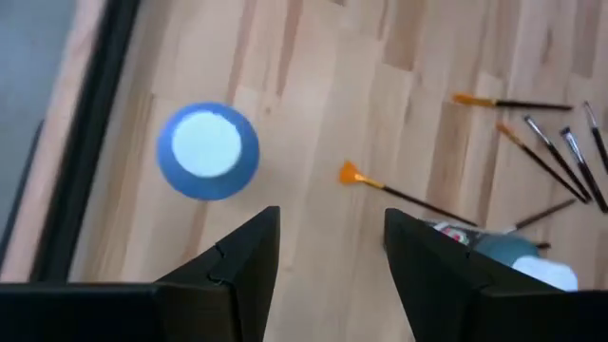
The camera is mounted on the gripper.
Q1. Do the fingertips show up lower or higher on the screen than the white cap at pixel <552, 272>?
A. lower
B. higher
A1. B

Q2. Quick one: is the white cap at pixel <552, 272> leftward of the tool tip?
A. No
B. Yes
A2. A

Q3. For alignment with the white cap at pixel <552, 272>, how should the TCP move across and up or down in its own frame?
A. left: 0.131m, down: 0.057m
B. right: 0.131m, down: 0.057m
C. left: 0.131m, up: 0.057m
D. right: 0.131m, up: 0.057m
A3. B

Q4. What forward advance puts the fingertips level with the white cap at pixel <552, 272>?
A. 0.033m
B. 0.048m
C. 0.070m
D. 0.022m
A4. B

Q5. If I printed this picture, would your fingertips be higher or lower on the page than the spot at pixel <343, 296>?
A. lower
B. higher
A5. B

